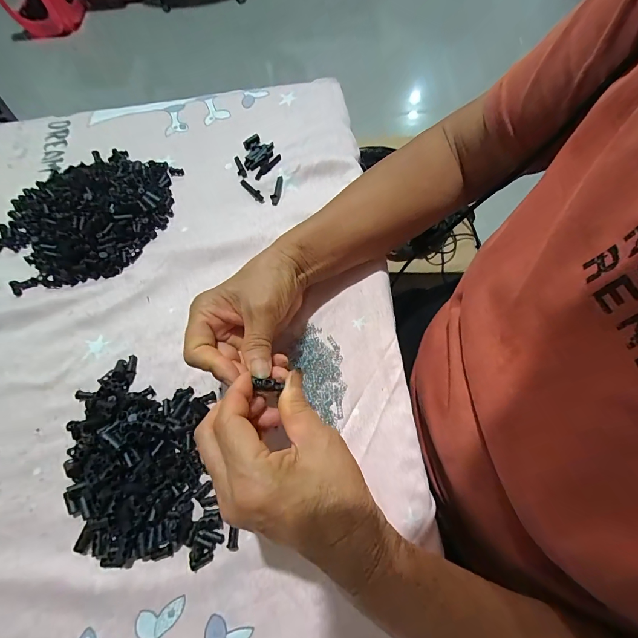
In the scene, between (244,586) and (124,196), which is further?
(124,196)

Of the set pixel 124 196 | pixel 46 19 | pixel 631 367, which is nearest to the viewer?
pixel 631 367

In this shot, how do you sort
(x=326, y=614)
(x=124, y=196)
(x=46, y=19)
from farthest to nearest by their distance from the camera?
(x=46, y=19) > (x=124, y=196) > (x=326, y=614)

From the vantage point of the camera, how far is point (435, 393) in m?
0.306

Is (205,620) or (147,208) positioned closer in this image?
(205,620)

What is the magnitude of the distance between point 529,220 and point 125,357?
36.4 centimetres

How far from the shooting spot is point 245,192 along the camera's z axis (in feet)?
1.306

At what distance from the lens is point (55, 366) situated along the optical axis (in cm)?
33.0

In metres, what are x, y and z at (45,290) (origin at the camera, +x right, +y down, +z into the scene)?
(-0.289, -0.030, 0.360)

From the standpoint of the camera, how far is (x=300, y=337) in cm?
33.3

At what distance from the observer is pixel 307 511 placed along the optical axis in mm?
188

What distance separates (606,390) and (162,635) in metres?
0.341

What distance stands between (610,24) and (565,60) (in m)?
0.029

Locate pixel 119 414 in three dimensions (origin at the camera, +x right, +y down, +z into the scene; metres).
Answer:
(-0.174, 0.083, 0.298)

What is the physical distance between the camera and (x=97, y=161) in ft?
1.355

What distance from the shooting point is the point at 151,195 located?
0.385 meters

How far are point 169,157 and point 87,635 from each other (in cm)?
46.5

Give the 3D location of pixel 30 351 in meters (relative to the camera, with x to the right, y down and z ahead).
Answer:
(-0.283, 0.031, 0.335)

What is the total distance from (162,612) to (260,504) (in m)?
0.172

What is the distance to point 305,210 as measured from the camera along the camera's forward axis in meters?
0.384

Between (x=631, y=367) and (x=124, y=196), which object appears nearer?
(x=631, y=367)

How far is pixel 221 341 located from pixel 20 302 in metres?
0.251

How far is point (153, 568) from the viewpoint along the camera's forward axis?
26.9 centimetres
